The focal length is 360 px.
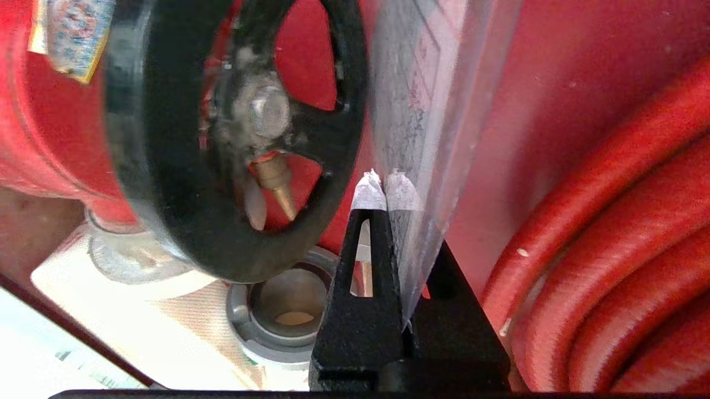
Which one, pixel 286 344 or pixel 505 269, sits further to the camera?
pixel 286 344

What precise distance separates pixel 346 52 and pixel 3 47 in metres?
0.109

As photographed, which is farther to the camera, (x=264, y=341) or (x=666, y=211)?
(x=264, y=341)

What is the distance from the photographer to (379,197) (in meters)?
0.123

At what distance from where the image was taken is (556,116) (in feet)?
0.532

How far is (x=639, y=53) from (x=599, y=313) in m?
0.102

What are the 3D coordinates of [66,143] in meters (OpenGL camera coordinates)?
(-0.100, 0.019, -0.121)

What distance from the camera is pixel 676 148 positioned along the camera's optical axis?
0.374ft

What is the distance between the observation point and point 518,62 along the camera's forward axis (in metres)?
0.153

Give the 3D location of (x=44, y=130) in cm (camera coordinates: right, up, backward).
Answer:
(-10.2, 2.2, -11.4)

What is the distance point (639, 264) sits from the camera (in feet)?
0.405

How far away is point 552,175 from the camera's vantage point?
182 mm

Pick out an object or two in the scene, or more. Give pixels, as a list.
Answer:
- inspection card (421,110)
- black handwheel (234,133)

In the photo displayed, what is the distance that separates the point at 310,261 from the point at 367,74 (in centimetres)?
19.1

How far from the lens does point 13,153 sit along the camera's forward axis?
122mm

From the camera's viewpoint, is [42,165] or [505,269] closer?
[42,165]

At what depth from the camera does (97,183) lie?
0.439 ft

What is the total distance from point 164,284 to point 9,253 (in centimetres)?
18.8
